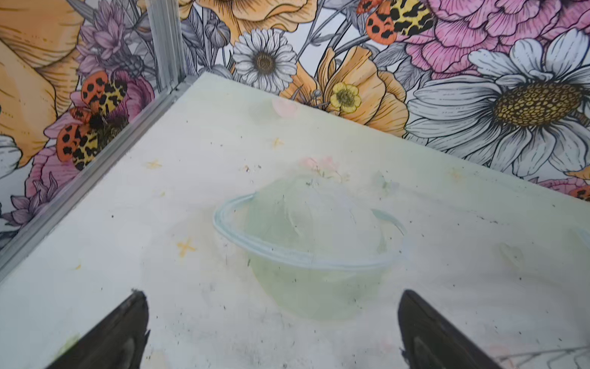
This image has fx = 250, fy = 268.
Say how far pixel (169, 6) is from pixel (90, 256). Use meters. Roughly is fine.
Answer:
0.40
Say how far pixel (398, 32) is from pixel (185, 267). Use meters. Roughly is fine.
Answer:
0.43
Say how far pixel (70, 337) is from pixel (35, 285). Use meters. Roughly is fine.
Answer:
0.07
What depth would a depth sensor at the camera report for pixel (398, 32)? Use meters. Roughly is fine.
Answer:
0.39
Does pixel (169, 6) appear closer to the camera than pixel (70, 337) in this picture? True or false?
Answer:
false
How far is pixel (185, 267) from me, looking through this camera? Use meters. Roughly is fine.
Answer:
0.30
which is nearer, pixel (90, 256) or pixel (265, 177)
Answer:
pixel (90, 256)
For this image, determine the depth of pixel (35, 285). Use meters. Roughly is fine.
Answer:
0.25
